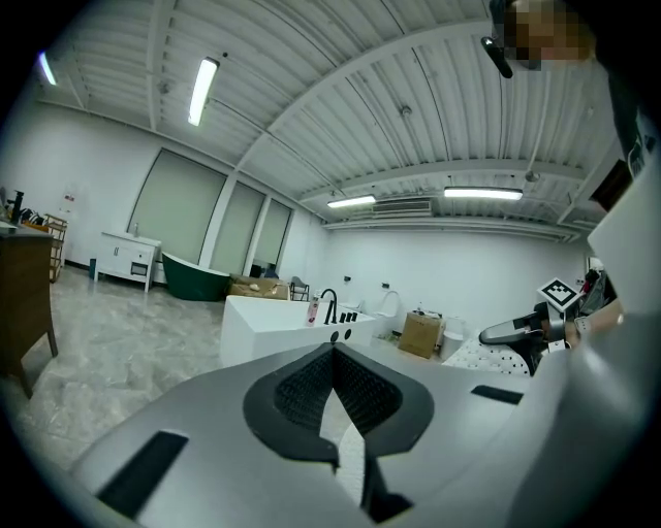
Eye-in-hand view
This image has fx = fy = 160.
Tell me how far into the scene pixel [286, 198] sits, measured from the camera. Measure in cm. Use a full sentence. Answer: The estimated depth of pixel [286, 198] from the camera is 411.1 cm.
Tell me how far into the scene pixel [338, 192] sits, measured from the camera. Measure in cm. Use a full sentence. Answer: The estimated depth of pixel [338, 192] from the camera is 321.7 cm.
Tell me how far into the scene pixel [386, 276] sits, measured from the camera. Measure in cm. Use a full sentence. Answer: The estimated depth of pixel [386, 276] from the camera is 388.0 cm.
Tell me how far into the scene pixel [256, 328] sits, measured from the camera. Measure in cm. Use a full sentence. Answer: The estimated depth of pixel [256, 328] from the camera is 78.8 cm.
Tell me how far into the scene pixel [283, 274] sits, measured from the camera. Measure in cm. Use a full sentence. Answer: The estimated depth of pixel [283, 274] from the camera is 426.3 cm.
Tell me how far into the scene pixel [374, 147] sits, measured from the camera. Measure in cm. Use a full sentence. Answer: The estimated depth of pixel [374, 147] from the camera is 204.8 cm.
